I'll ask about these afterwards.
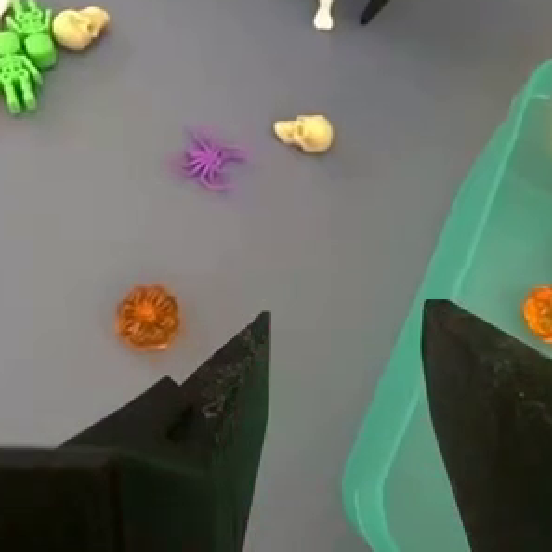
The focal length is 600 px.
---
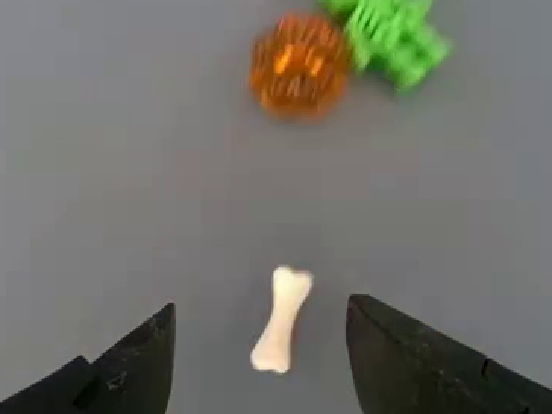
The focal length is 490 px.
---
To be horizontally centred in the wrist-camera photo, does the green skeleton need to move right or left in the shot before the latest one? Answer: right
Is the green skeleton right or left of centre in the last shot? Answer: right
